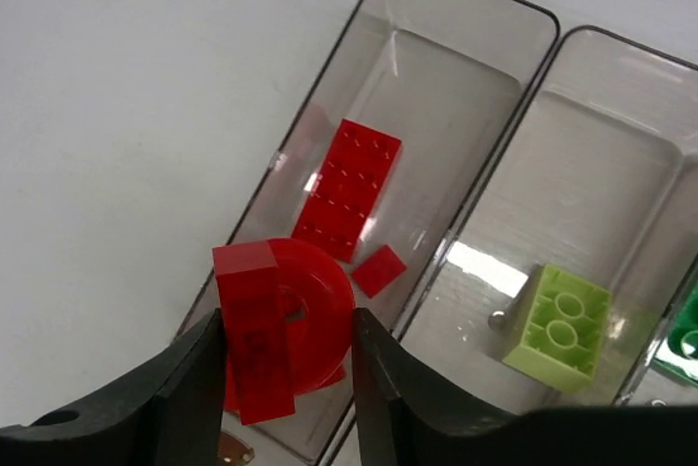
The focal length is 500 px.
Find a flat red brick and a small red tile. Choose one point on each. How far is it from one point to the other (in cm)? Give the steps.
Flat red brick: at (347, 189), depth ≈ 23.8 cm
Small red tile: at (378, 270), depth ≈ 24.6 cm
Offset across the image ≈ 4.2 cm
Depth offset = 24.6 − 23.8 = 0.8 cm
Straight-line distance = √(offset across the image² + depth offset²) = √(4.2² + 0.8²) = 4.3 cm
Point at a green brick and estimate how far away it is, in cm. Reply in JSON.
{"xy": [692, 331], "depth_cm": 21.1}
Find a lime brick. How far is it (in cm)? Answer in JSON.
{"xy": [559, 319], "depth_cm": 21.4}
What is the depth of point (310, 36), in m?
0.268
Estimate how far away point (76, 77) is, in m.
0.295
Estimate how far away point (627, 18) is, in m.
0.237
